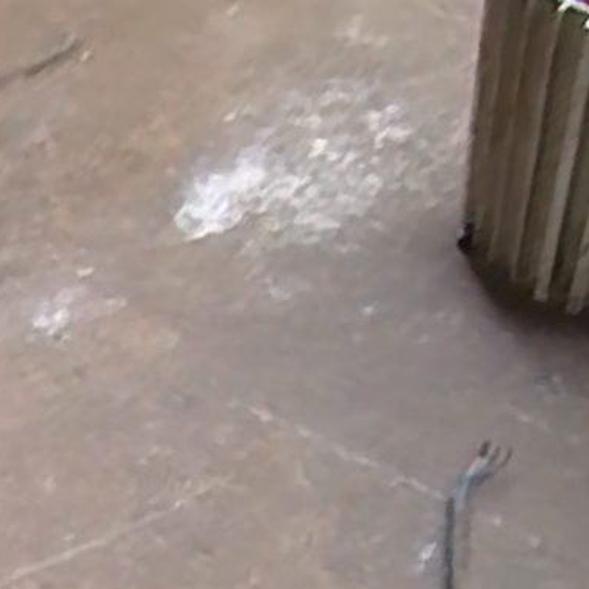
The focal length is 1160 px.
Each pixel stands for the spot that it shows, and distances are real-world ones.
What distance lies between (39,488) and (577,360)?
260mm

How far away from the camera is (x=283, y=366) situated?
22.11 inches

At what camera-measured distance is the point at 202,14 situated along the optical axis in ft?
2.529

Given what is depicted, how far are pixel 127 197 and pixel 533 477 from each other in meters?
0.280

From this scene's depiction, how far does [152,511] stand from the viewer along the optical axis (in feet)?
1.660

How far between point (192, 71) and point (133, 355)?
239mm

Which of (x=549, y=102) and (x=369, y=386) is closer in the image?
(x=549, y=102)

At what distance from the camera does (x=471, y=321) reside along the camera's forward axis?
0.581 m

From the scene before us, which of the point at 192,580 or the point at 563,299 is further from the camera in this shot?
the point at 563,299

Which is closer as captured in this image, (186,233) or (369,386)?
(369,386)

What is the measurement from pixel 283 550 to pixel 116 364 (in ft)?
0.436

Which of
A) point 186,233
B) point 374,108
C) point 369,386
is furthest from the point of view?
point 374,108

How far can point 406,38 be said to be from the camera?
763 millimetres

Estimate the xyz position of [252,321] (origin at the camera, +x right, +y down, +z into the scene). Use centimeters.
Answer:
(-2.1, 1.3, 58.1)

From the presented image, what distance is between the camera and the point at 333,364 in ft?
1.846

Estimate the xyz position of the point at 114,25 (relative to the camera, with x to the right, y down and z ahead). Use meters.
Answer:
(-0.117, -0.175, 0.762)

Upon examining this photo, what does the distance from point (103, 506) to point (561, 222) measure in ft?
0.804

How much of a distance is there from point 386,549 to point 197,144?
0.945 feet

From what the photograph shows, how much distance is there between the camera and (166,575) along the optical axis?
19.10 inches

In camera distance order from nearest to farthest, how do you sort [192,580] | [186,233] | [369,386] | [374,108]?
[192,580] → [369,386] → [186,233] → [374,108]

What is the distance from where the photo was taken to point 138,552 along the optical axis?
0.493 meters

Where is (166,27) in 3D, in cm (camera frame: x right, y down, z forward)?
(-8.3, -17.4, 76.1)

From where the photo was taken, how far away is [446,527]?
0.492 meters
